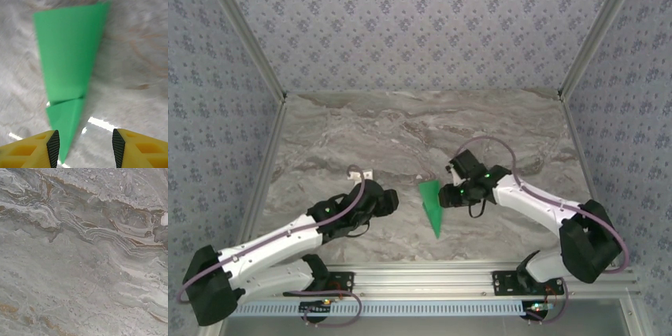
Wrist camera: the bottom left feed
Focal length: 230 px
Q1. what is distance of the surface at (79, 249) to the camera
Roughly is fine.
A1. 23 centimetres

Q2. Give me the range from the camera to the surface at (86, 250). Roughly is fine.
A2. 23 centimetres

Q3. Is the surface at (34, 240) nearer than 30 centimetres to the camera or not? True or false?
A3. True

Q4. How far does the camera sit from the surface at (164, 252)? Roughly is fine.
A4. 25 centimetres

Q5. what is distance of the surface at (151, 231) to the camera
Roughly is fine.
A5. 25 centimetres

